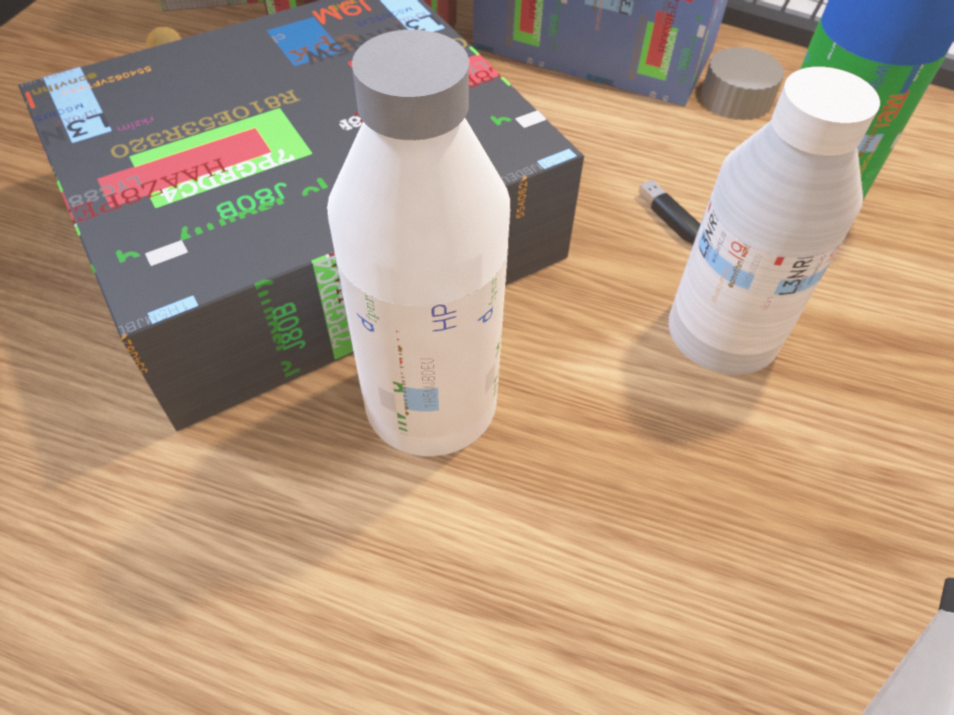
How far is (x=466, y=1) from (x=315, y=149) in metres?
0.254

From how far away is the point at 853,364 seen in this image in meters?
0.336

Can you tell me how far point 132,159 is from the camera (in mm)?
313

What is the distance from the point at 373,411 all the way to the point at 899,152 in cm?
33.6

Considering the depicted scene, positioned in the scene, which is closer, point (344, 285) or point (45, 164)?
point (344, 285)

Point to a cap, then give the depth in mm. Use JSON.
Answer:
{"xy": [742, 83], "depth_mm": 425}

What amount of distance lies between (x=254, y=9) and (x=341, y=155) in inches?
9.94

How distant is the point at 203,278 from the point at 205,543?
0.324 feet

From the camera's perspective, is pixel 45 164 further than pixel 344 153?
Yes

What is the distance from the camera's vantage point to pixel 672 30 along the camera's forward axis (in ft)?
1.358

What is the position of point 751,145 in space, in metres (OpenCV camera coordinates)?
(0.098, -0.075, 0.268)

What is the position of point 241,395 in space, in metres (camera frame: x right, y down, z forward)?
(-0.098, 0.016, 0.314)

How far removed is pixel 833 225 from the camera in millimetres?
262

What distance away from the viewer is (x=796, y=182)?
0.255 m

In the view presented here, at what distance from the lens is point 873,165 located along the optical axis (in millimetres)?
349

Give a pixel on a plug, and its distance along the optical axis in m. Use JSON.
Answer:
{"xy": [670, 211], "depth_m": 0.379}

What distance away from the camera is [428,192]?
20.5 centimetres

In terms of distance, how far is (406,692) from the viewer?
0.252 meters

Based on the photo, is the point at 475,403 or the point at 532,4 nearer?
the point at 475,403
